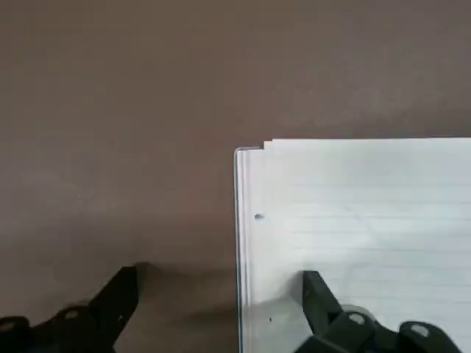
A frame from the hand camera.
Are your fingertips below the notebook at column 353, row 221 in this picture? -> Yes.
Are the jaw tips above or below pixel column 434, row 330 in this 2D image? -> Above.
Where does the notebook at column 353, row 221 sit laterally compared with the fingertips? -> Right: 6.6 centimeters.
